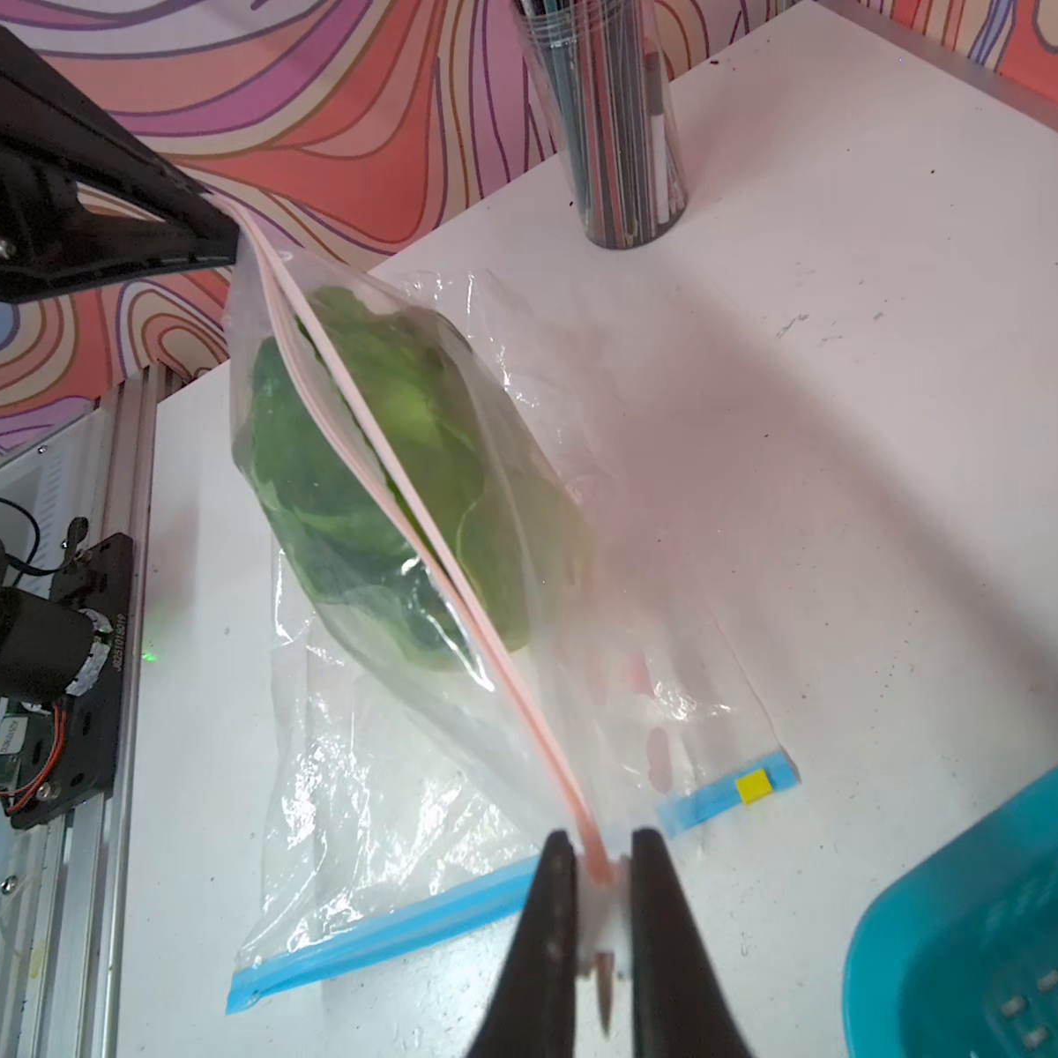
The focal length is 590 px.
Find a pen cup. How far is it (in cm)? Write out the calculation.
Position in the image: (593, 49)
Endpoints: (554, 129), (670, 99)
Apparent size = sqrt((670 - 554)^2 + (129 - 99)^2) = 120 px
True size: about 7.9 cm
Distance from the camera = focal length * true size / apparent size = 590 * 7.9 / 120 = 38.8 cm
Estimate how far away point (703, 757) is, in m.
0.28
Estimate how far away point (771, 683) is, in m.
0.28
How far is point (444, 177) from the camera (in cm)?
57.5
